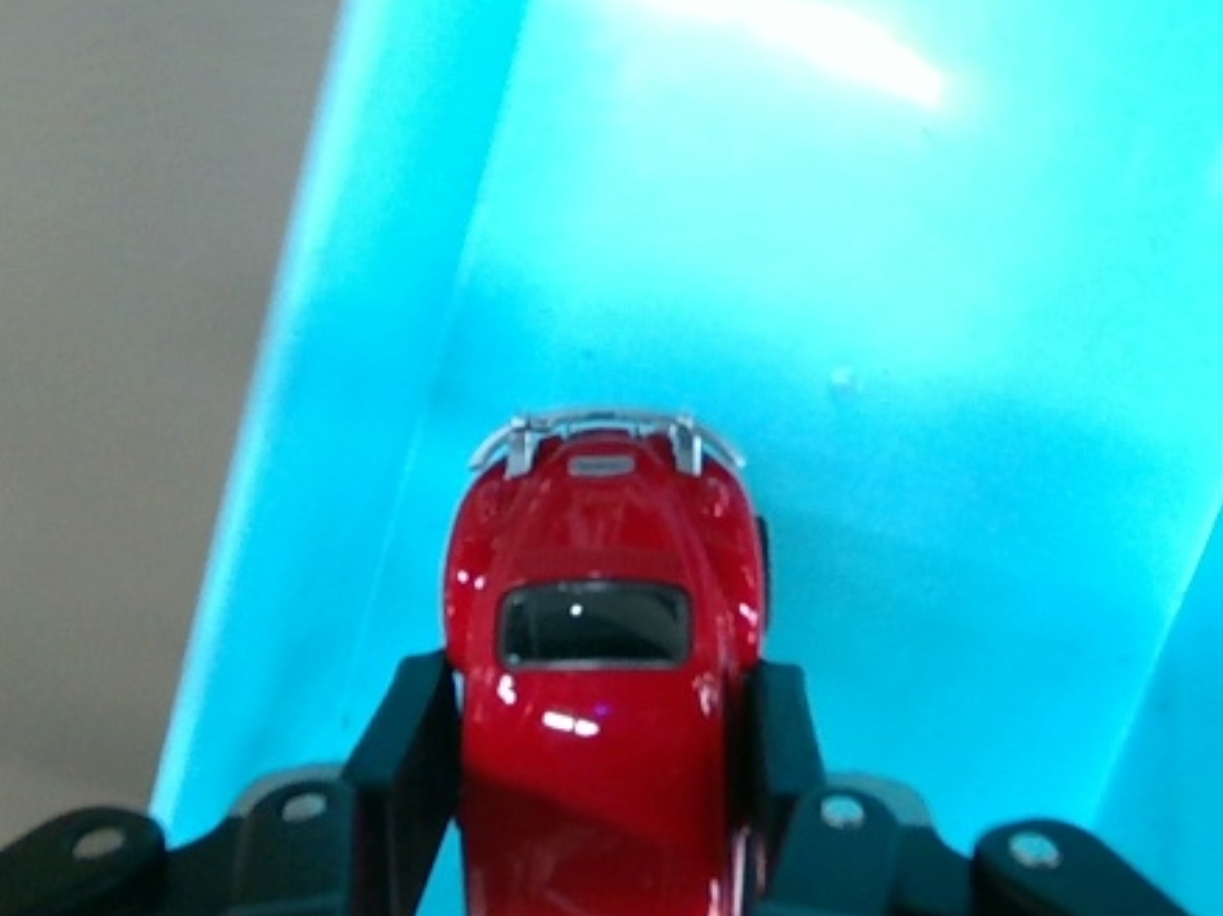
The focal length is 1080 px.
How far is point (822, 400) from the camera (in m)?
0.292
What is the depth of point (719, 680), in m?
0.142
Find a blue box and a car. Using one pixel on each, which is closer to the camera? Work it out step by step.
Blue box: pixel (992, 82), depth ≈ 27.9 cm
Car: pixel (607, 537), depth ≈ 15.0 cm
Depths: 15.0 < 27.9
Answer: car
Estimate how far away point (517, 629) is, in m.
0.141
